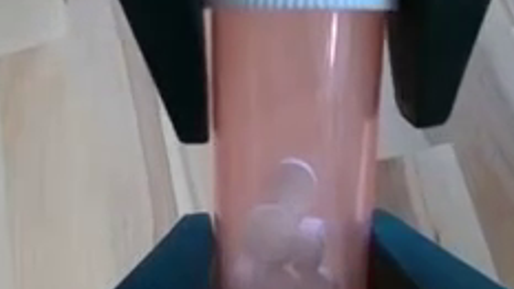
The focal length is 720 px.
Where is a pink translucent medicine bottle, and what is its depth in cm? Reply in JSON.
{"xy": [292, 208], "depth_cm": 9.0}
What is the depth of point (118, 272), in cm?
33.9
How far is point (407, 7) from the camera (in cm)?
8.8
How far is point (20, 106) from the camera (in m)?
0.384
